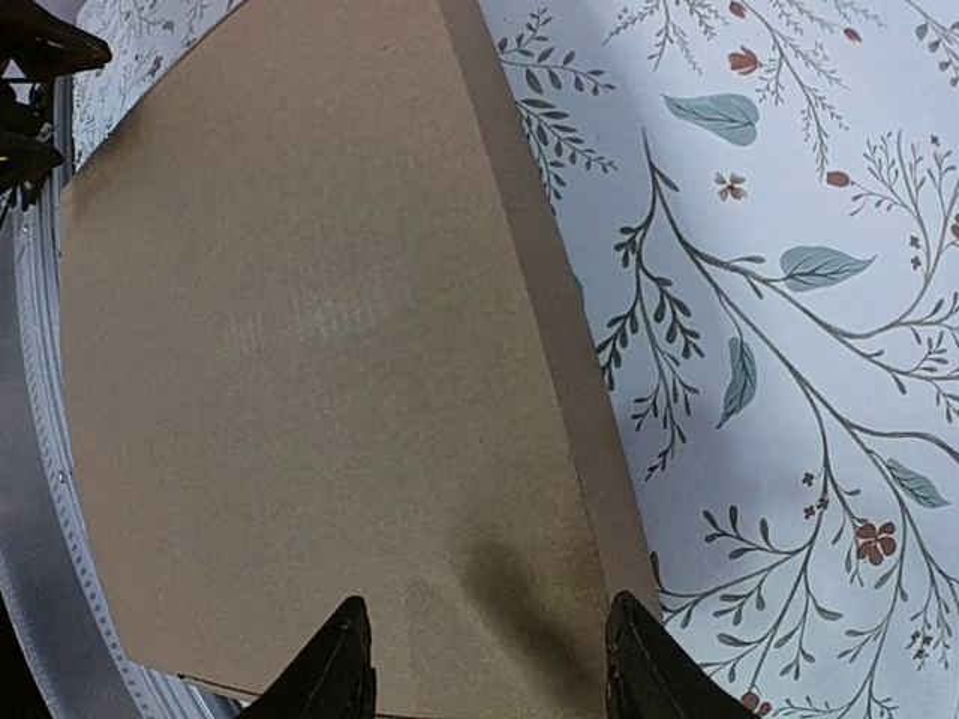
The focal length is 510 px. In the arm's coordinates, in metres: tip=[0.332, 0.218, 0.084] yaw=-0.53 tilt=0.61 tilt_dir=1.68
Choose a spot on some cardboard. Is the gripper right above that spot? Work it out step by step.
Cardboard: pixel (337, 396)
Spot straight below the gripper: (507, 598)
Offset right in the image ≈ -0.044 m
Offset up in the image ≈ 0.045 m
Image right, in the arm's axes = (cos(yaw), sin(yaw)) = (cos(-0.53), sin(-0.53)) = (0.863, -0.506)
Image up, in the arm's axes = (-sin(yaw), cos(yaw)) = (0.506, 0.863)
Move = offset right × image right + offset up × image up = -0.044 × (0.863, -0.506) + 0.045 × (0.506, 0.863) = (-0.015, 0.061) m
New position = tip + move = (0.332, 0.218) + (-0.015, 0.061) = (0.317, 0.279) m
Distance to move = √((-0.015)² + 0.061²) = 0.063 m
Lined up (within 0.02 m)? 0.063 ≥ 0.02, so no
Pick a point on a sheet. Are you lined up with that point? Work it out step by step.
Sheet: pixel (746, 156)
Spot straight below the gripper: (507, 598)
Offset right in the image ≈ 0.063 m
Offset up in the image ≈ 0.117 m
Image right, in the arm's axes = (cos(yaw), sin(yaw)) = (cos(-0.53), sin(-0.53)) = (0.863, -0.506)
Image up, in the arm's axes = (-sin(yaw), cos(yaw)) = (0.506, 0.863)
Move = offset right × image right + offset up × image up = 0.063 × (0.863, -0.506) + 0.117 × (0.506, 0.863) = (0.114, 0.069) m
New position = tip + move = (0.332, 0.218) + (0.114, 0.069) = (0.446, 0.287) m
Distance to move = √(0.114² + 0.069²) = 0.133 m
Lined up (within 0.02 m)? 0.133 ≥ 0.02, so no
